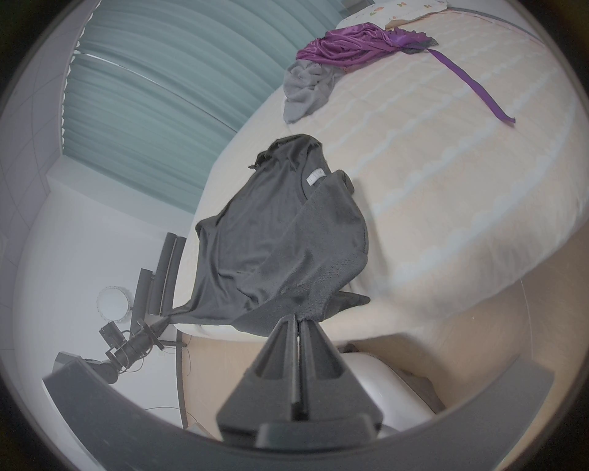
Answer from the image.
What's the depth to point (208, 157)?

Around 1.652 meters.

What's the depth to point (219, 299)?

Around 0.337 meters.

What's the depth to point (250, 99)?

Around 1.195 meters.

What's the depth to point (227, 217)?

Around 0.476 meters.

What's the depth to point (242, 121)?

Around 1.371 meters.

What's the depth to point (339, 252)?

Around 0.169 meters.

